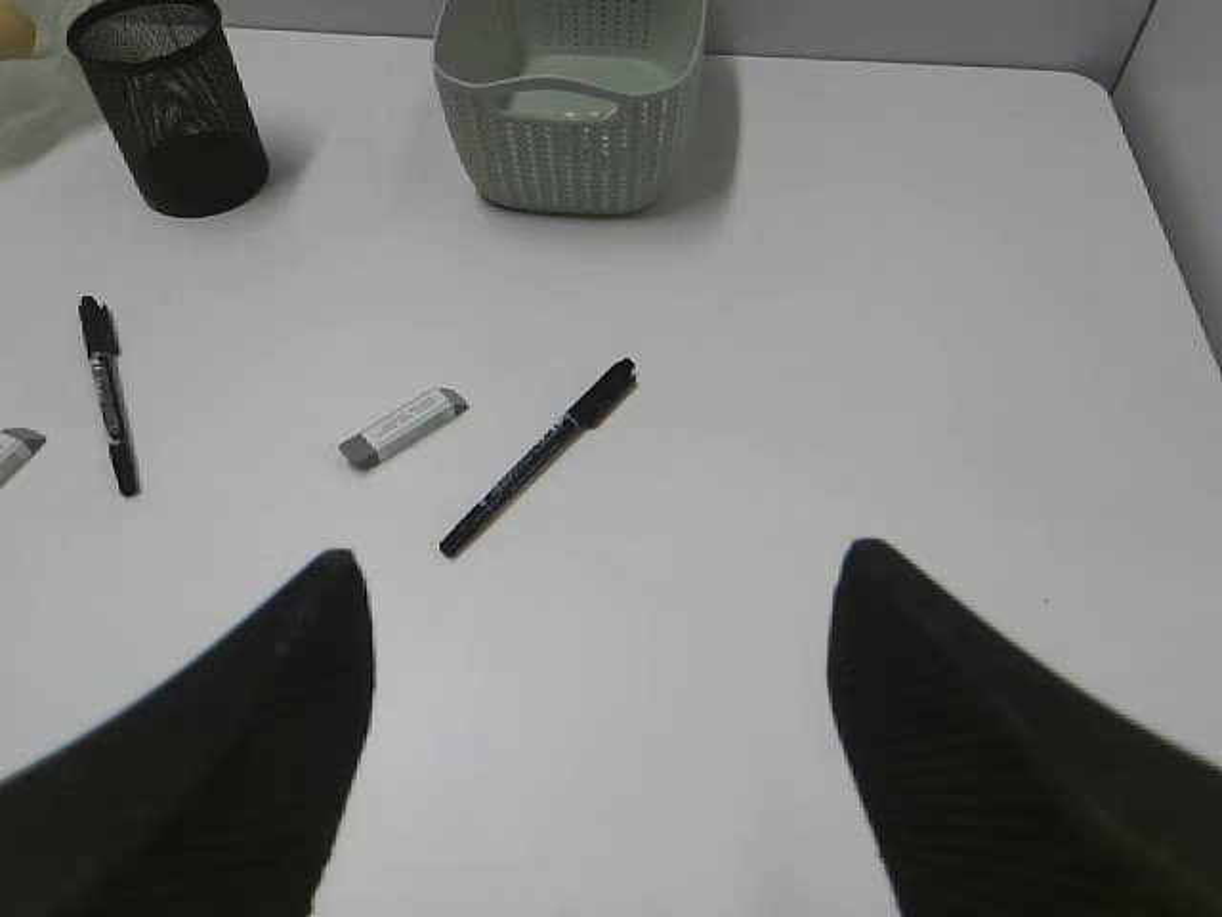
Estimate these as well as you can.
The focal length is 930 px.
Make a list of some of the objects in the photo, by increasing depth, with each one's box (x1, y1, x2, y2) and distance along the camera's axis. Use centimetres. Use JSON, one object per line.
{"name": "gray cylindrical battery", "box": [340, 388, 468, 470], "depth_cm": 45.1}
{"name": "black marker pen", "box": [439, 359, 634, 558], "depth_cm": 46.0}
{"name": "black marker pen", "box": [78, 296, 139, 497], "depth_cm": 48.8}
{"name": "black mesh pen holder", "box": [67, 0, 269, 218], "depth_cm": 49.8}
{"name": "clear plastic bag", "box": [0, 0, 95, 178], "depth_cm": 61.1}
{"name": "gray plastic basket", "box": [433, 0, 706, 214], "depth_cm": 62.8}

